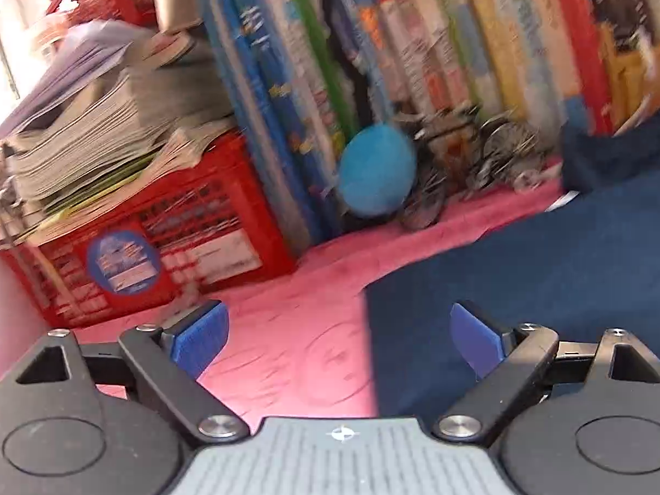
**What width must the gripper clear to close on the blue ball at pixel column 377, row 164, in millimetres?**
65 mm

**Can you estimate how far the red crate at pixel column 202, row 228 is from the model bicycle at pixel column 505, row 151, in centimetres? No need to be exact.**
29 cm

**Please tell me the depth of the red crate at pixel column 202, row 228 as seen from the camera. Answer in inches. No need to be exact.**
15 in

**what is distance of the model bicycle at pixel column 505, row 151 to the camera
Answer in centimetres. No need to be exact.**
36 cm

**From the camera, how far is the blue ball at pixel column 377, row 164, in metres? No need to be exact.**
0.33 m

